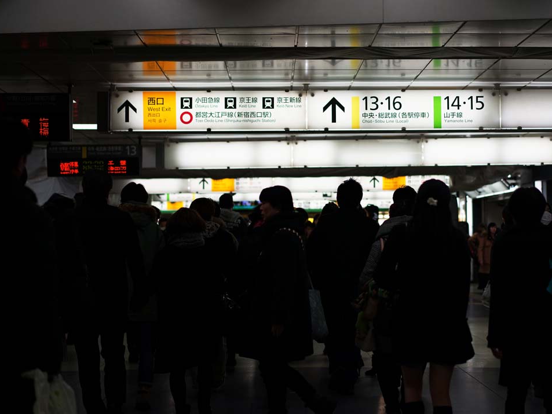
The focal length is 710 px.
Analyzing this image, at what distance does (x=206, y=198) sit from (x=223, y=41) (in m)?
2.13

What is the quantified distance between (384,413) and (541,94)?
6267 mm

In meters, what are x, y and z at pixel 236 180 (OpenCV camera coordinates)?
(-1.22, -0.81, 21.99)

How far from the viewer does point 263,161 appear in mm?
13460

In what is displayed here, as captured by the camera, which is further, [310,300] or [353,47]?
[353,47]

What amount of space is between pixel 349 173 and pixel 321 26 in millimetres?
11124

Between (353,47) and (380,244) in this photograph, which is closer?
(380,244)

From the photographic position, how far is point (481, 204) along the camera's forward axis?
2569cm

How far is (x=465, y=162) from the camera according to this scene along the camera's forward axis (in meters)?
13.3

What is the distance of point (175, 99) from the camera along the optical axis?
9.76 metres

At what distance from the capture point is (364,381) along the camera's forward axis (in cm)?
698

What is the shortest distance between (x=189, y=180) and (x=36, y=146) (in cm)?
701

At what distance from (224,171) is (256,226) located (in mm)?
10717

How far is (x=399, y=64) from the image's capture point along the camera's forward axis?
893 cm

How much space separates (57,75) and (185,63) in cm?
195

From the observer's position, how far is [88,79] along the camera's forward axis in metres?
9.59

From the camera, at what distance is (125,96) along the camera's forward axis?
32.2ft

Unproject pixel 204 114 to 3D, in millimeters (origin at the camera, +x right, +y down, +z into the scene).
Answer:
(-984, -1270, 9696)

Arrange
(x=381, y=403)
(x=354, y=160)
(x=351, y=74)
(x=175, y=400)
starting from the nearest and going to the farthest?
(x=175, y=400)
(x=381, y=403)
(x=351, y=74)
(x=354, y=160)

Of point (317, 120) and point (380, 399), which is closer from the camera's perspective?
point (380, 399)

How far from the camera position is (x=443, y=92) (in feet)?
32.7

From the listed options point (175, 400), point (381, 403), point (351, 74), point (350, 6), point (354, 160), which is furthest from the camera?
point (354, 160)

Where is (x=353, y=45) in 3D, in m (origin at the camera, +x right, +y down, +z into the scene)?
(0.86, -1.80, 7.91)
